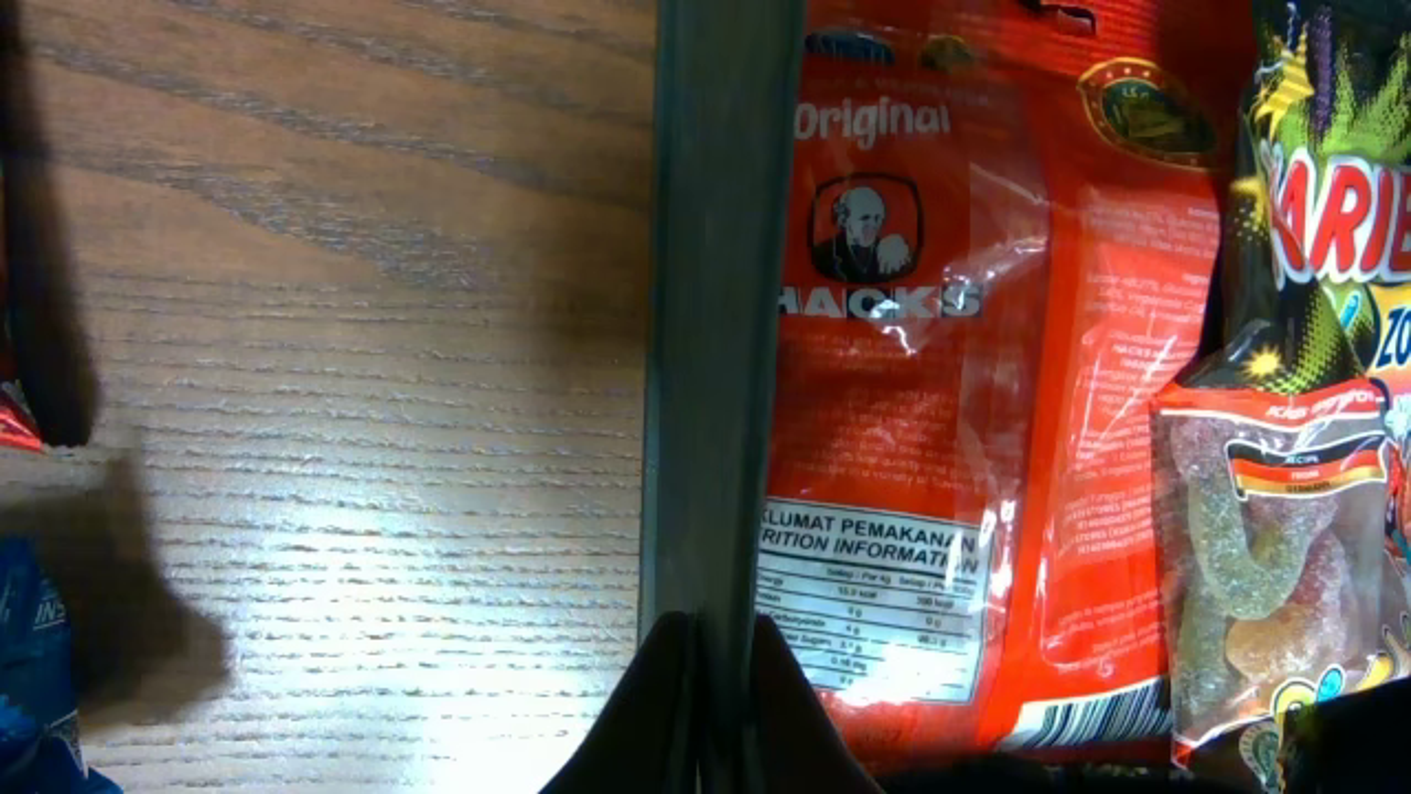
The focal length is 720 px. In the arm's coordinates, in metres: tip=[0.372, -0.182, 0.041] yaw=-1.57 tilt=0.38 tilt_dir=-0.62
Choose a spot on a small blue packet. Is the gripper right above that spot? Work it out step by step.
Small blue packet: at (47, 695)
Spot straight below the gripper: (663, 564)
Gap right in the picture ~ -0.099 m
Gap up in the picture ~ -0.017 m
Picture right, in the arm's axes = (cos(yaw), sin(yaw)) = (cos(-1.57), sin(-1.57)) = (0.001, -1.000)
Picture up, in the arm's axes = (-sin(yaw), cos(yaw)) = (1.000, 0.001)
Move = gap right * picture right + gap up * picture up = -0.099 * (0.001, -1.000) + (-0.017) * (1.000, 0.001) = (-0.017, 0.099) m
Target = tip + move = (0.372, -0.182) + (-0.017, 0.099) = (0.355, -0.083) m
Length of the move = sqrt((-0.017)**2 + 0.099**2) = 0.100 m
Lined up (within 0.02 m)? 0.100 >= 0.02, so no
